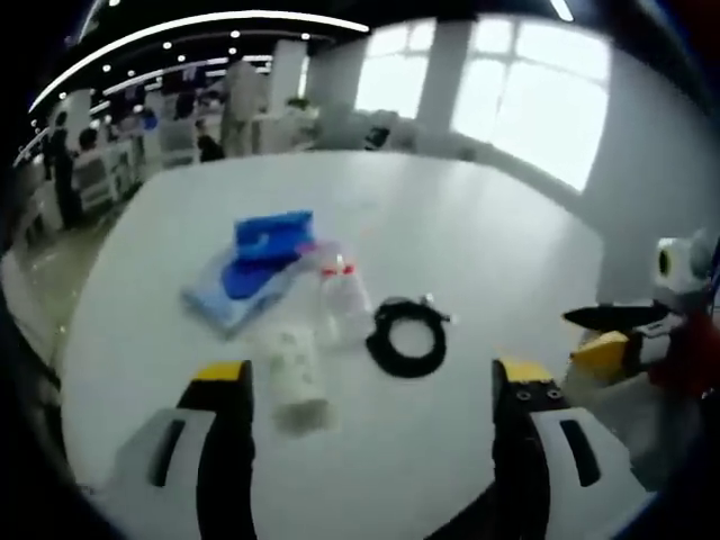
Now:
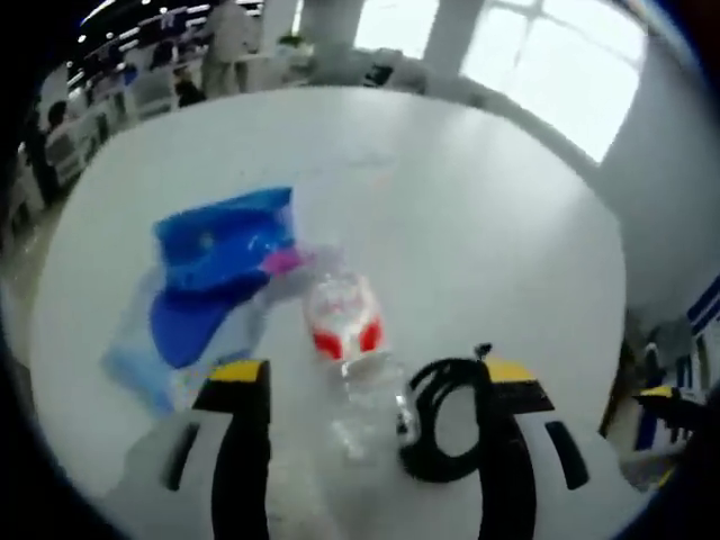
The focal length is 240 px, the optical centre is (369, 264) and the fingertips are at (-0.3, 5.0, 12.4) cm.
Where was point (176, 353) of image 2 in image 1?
[238, 292]
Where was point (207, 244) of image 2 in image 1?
[262, 237]
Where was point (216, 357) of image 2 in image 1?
[263, 296]
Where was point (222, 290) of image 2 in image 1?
[269, 261]
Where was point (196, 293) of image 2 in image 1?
[254, 260]
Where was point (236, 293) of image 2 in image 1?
[278, 263]
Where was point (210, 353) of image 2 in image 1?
[260, 294]
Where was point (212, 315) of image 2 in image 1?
[261, 275]
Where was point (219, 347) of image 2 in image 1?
[265, 291]
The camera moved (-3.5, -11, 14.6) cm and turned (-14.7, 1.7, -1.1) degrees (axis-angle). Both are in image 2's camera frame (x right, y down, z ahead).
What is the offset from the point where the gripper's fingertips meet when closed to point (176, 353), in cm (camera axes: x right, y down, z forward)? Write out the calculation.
Match in image 1: (238, 292)
Lens distortion: too large to triangulate
Depth by eye ≈ 13.1 cm
Right of the camera ≈ -15.1 cm
Down from the camera ≈ 7.0 cm
Offset = (right, down, depth) - fingertips = (-15.1, 7.0, 13.1) - (-0.3, 5.0, 12.4) = (-14.8, 2.0, 0.7) cm
Between the fingers? no
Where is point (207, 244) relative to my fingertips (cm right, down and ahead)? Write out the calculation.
Match in image 1: (262, 237)
Lens distortion: significant, but it mostly cancels in the depth
Corrected for the turn = (262, 237) rotated by (14.7, -1.7, 1.1) degrees = (247, 168)
Shift in y = 168 - 244 = -76 px
Pixels from centre = 168 - 264 = -96 px
Depth = (focal length * move down - pixels from centre * move ahead) / shift = (240 * (-11) - (-96) * 14.6) / (-76) = (-2640 - (-1401.6)) / (-76) = -1238.4 / (-76) = 16.3 cm
Right of the camera ≈ -13.3 cm
Down from the camera ≈ -1.6 cm
Offset = (right, down, depth) - fingertips = (-13.3, -1.6, 16.3) - (-0.3, 5.0, 12.4) = (-13.0, -6.6, 3.9) cm
Between the fingers? no
